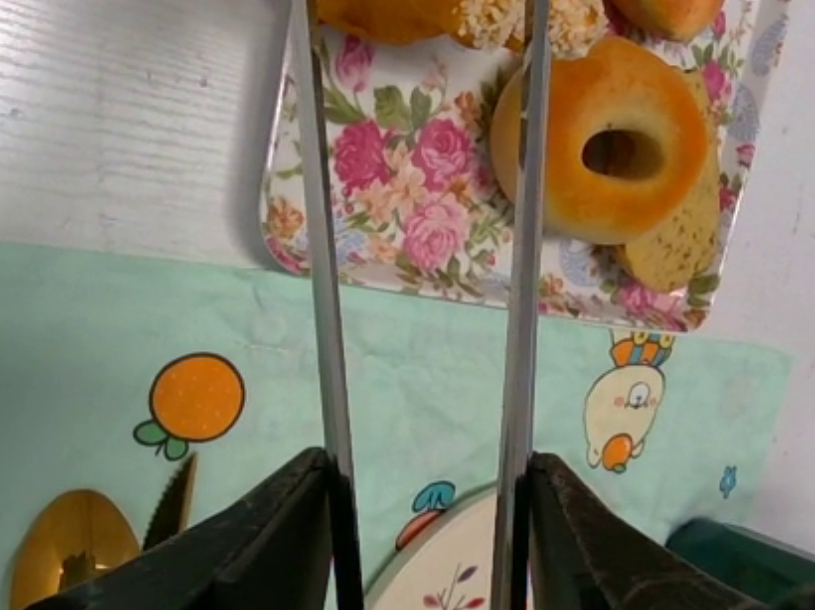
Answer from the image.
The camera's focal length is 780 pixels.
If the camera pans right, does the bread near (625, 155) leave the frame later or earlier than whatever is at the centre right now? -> later
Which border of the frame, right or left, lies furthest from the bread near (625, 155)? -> left
